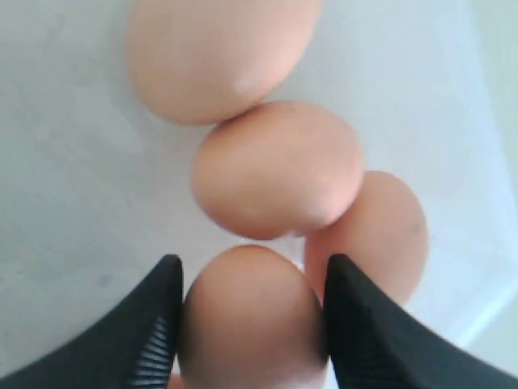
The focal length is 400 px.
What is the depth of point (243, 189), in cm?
10.2
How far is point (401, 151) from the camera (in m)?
0.190
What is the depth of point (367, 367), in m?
0.082
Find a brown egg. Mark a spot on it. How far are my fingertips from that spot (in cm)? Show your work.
Where the fingertips would meet: at (255, 284), depth ≈ 12.0 cm
Brown egg: at (278, 172), depth ≈ 10.0 cm
Forward = object depth - fingertip depth = 10.0 - 12.0 = -2.0 cm
Right of the fingertips ≈ 0.6 cm
Down from the fingertips ≈ -3.3 cm
Distance = √(forward² + right² + down²) = √((-2.0)² + 0.6² + (-3.3)²) = 3.9 cm
